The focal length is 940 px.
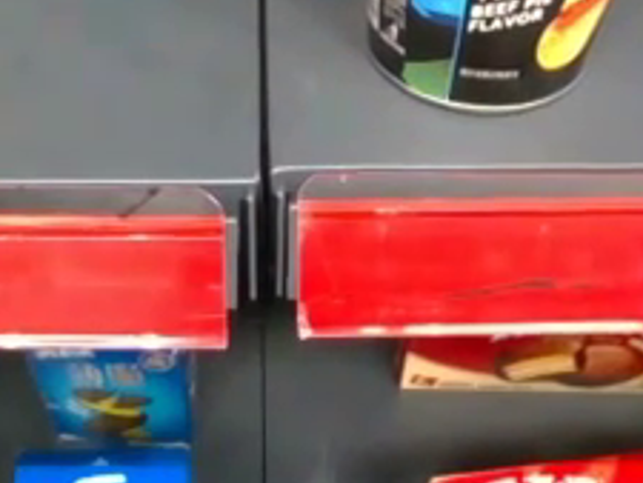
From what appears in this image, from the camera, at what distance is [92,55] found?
287mm

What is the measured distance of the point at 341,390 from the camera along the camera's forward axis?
2.163ft

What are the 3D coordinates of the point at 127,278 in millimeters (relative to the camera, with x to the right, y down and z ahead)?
(-55, 10, 259)

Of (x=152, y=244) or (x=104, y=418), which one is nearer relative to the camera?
(x=152, y=244)

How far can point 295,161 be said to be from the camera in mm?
266

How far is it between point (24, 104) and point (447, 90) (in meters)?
0.125

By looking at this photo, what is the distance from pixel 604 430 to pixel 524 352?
0.080 metres

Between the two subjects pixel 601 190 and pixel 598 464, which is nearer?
pixel 601 190

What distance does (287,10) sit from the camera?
305 millimetres

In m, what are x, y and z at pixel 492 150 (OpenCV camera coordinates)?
(0.049, -0.026, 0.275)

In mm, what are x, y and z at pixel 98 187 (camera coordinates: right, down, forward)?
(-62, -15, 256)

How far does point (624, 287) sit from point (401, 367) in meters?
0.378

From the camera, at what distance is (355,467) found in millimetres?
625

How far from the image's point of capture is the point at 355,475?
62.1 centimetres

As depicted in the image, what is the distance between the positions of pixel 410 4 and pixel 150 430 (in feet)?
1.267

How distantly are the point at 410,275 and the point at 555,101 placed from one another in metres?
0.070

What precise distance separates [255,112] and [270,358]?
0.416 m

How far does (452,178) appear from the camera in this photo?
0.269 m

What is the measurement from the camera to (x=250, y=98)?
0.918 feet

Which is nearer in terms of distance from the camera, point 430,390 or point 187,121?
point 187,121

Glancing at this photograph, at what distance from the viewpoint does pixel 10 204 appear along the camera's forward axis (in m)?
0.252
